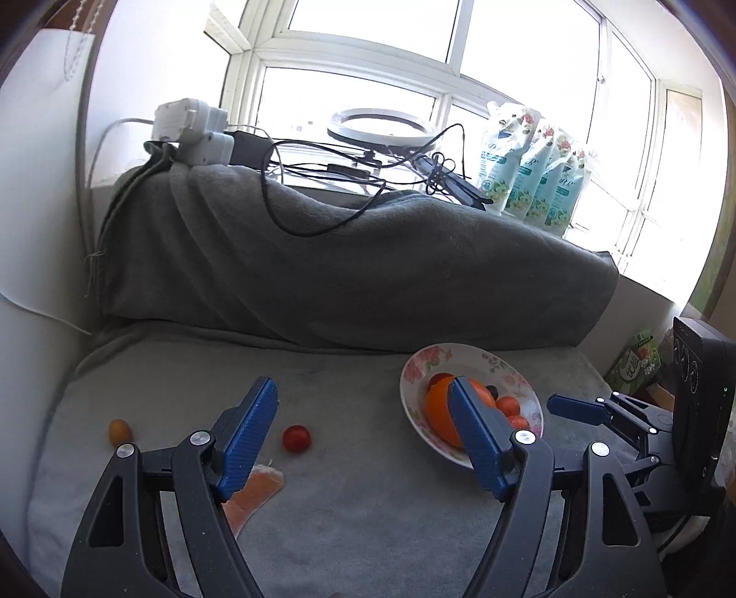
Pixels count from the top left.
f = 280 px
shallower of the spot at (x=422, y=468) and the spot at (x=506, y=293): the spot at (x=422, y=468)
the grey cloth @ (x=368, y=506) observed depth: 190 millimetres
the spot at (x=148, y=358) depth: 252 millimetres
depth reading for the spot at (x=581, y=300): 383 millimetres
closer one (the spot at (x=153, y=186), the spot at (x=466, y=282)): the spot at (x=153, y=186)
